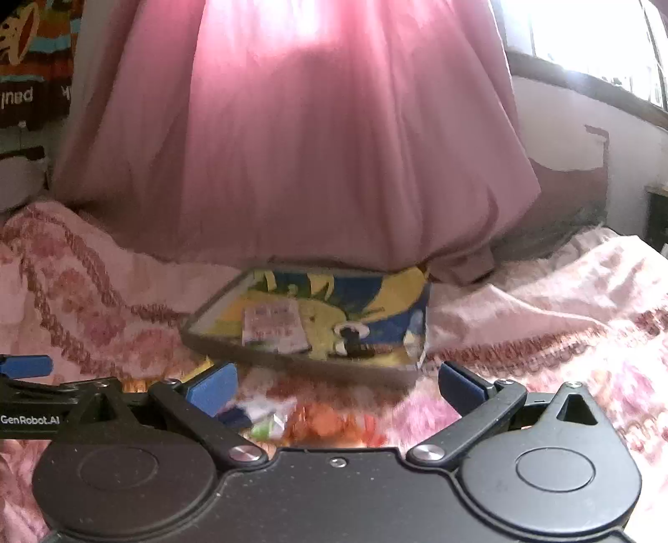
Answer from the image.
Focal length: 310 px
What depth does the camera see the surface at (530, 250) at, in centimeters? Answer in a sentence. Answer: The range from the camera to the surface at (530, 250) is 65.8 cm.
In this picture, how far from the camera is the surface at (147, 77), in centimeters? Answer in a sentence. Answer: From the lens, the surface at (147, 77) is about 62.9 cm away.
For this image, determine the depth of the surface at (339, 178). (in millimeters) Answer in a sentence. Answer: Looking through the camera, the surface at (339, 178) is about 689 mm away.
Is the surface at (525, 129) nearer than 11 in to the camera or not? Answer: nope
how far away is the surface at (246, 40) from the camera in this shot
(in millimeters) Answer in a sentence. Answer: Looking through the camera, the surface at (246, 40) is about 574 mm away.
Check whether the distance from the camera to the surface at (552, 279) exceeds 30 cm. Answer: yep
